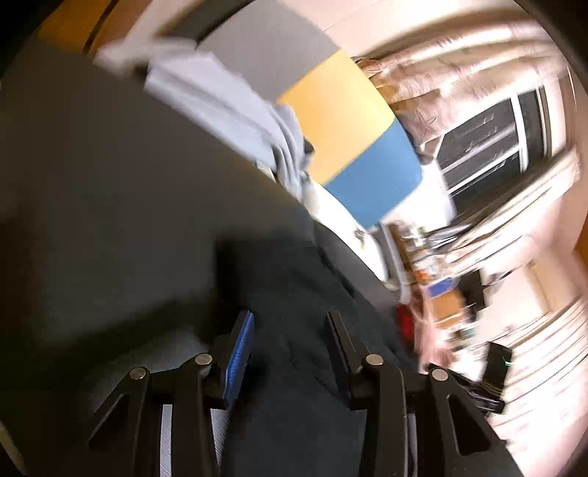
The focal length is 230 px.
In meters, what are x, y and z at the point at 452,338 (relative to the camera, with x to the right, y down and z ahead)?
(2.034, 1.025, 2.133)

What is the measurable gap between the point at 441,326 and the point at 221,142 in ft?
8.04

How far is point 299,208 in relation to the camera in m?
0.38

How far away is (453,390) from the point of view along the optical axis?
53 mm

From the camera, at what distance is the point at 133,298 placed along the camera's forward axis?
0.12m

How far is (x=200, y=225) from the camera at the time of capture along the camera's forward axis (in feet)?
0.65

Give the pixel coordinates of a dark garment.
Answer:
[294, 264]

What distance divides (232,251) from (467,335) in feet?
10.60

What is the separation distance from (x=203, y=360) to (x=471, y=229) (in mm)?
1930

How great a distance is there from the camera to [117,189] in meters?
0.14

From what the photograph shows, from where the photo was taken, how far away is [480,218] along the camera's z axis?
4.279 ft

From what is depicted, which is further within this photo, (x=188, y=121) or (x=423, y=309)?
(x=423, y=309)

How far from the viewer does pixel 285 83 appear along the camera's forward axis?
627mm

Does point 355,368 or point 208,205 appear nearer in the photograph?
point 355,368

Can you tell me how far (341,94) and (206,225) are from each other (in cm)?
78.8

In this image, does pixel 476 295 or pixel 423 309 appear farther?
pixel 476 295

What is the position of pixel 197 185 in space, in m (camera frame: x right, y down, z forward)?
(-0.097, -0.074, 0.218)

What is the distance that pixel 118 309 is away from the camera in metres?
0.11
